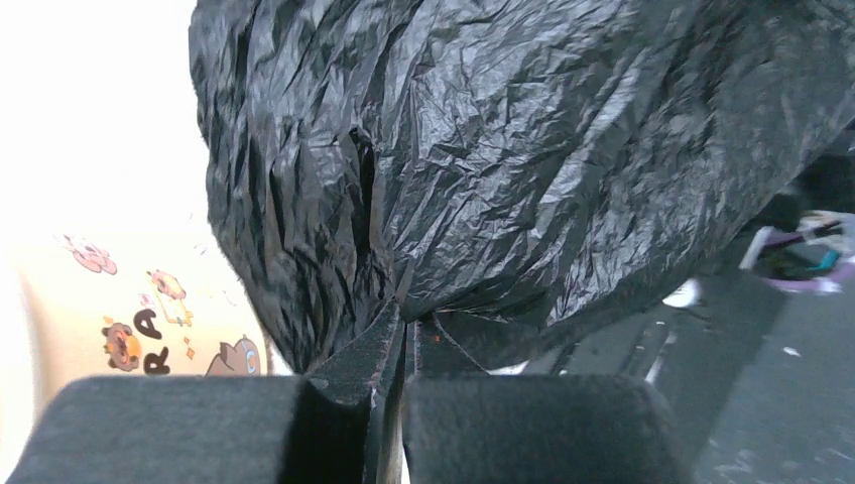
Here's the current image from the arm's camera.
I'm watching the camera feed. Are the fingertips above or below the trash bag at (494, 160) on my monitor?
below
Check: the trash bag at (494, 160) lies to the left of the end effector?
no
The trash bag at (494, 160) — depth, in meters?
about 0.129 meters
